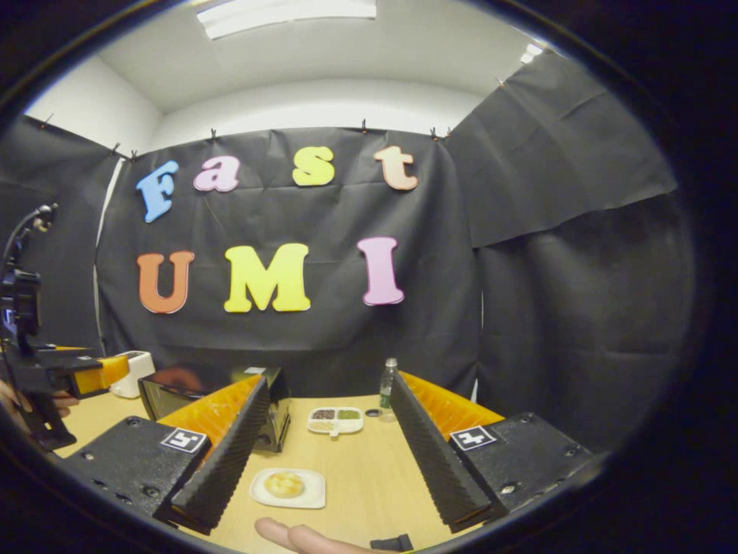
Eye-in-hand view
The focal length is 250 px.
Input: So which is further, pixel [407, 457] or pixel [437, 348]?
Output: pixel [437, 348]
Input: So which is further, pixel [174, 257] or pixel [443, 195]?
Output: pixel [443, 195]
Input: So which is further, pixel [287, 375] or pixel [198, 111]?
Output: pixel [198, 111]
